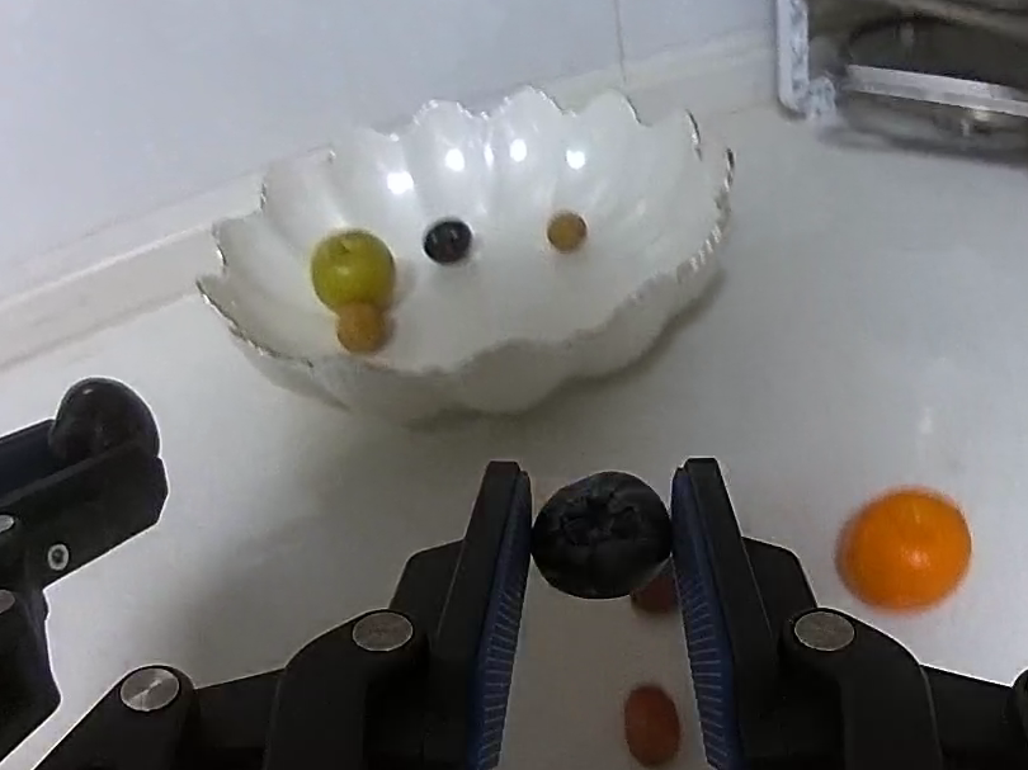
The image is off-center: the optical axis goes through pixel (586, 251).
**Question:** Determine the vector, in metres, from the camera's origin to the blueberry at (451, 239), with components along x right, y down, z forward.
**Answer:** (-0.088, -0.019, 0.452)

